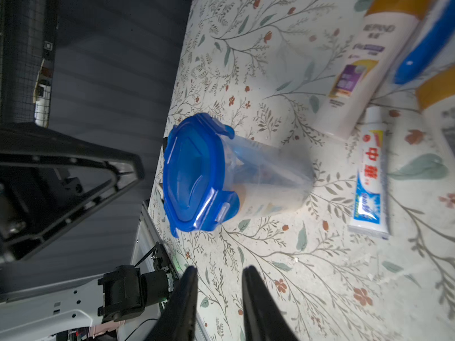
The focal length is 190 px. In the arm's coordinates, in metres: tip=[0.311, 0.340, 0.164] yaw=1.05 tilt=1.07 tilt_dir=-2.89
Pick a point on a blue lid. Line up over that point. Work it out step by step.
Blue lid: pixel (199, 205)
Where the gripper would land: (347, 246)
Offset right in the image ≈ -0.034 m
Offset up in the image ≈ 0.033 m
Image right, in the arm's axes = (cos(yaw), sin(yaw)) = (cos(1.05), sin(1.05)) = (0.498, 0.867)
Image up, in the arm's axes = (-sin(yaw), cos(yaw)) = (-0.867, 0.498)
Move = offset right × image right + offset up × image up = -0.034 × (0.498, 0.867) + 0.033 × (-0.867, 0.498) = (-0.046, -0.013) m
New position = tip + move = (0.311, 0.340) + (-0.046, -0.013) = (0.265, 0.327) m
Distance to move = √((-0.046)² + (-0.013)²) = 0.048 m
Lined up before the move (within 0.02 m)? 0.048 ≥ 0.02, so no
